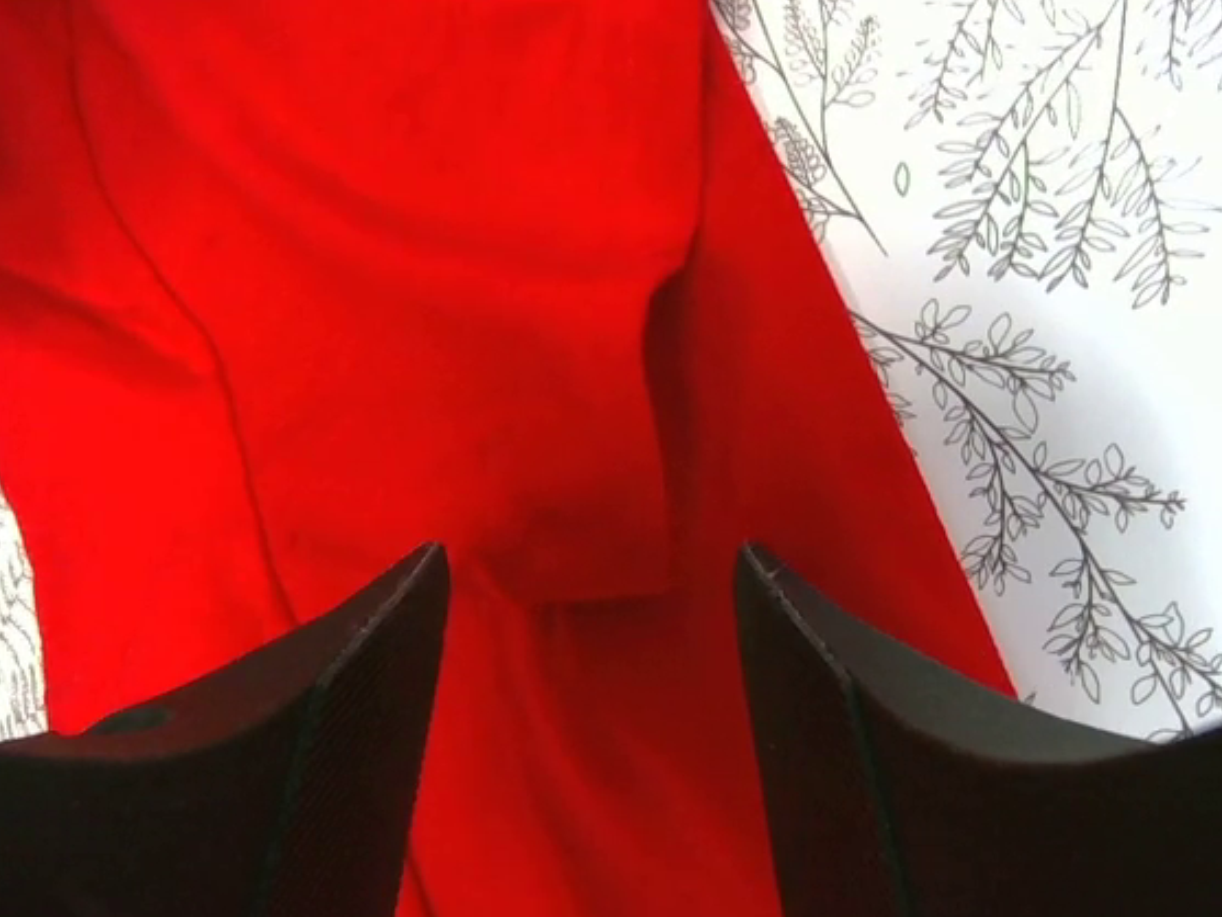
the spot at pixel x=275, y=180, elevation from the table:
15mm
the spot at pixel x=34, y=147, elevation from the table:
24mm
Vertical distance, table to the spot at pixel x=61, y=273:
23mm
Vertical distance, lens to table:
160mm
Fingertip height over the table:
23mm
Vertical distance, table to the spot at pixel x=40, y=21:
23mm
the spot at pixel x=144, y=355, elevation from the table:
16mm
